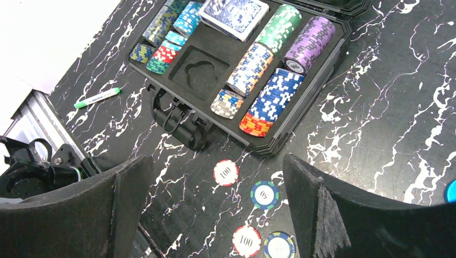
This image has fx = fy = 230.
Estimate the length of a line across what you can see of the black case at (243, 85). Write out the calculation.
Real size ~ 31.2 cm
Opposite edges: (158, 123), (347, 39)
Size in pixels = sqrt((347 - 158)**2 + (123 - 39)**2) = 207 px
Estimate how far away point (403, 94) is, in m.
0.300
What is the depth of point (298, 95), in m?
0.300
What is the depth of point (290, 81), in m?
0.293
